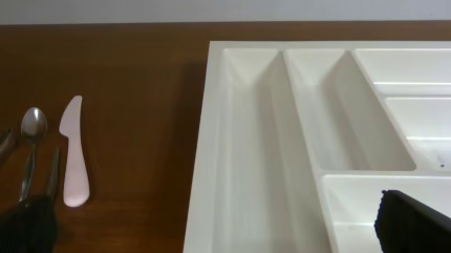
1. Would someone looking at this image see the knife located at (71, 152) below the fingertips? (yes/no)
No
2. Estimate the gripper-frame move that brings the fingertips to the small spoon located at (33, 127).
Left 203 mm, down 127 mm and forward 242 mm
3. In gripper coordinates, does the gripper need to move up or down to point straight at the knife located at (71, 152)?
Down
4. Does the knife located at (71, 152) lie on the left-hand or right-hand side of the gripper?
Left
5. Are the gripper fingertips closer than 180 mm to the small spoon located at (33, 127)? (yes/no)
No
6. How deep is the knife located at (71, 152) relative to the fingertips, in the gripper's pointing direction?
207 mm
